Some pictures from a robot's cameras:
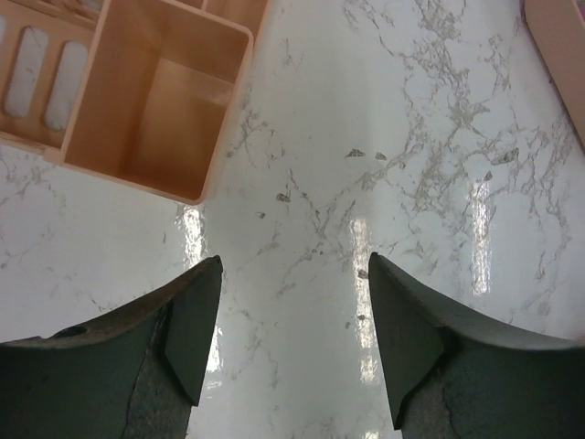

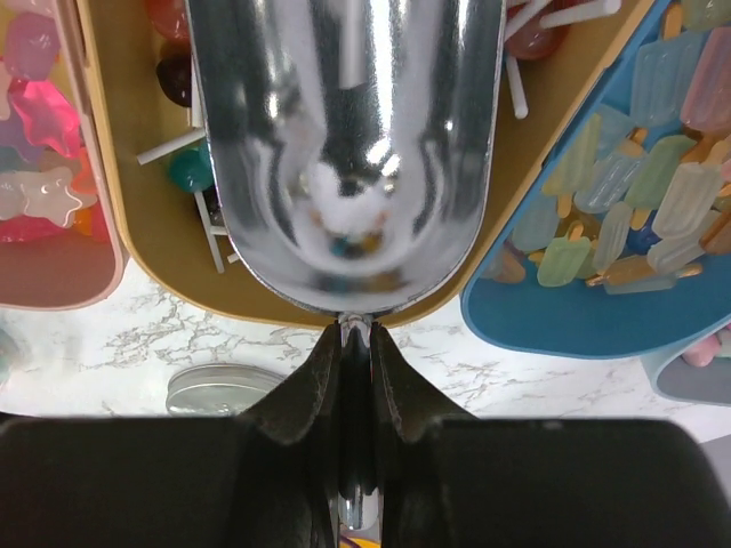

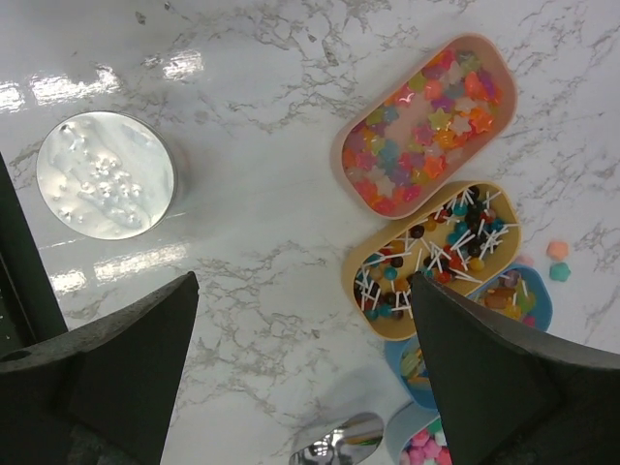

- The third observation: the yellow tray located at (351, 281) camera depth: 360 mm
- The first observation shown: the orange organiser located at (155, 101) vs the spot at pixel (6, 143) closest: The spot at pixel (6, 143)
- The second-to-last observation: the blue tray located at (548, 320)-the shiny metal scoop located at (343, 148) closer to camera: The shiny metal scoop
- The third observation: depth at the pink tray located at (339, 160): 340 mm
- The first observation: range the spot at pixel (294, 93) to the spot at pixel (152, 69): 96 mm
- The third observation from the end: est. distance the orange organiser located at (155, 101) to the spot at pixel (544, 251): 326 mm
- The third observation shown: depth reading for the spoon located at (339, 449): 381 mm
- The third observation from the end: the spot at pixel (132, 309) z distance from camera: 89 mm
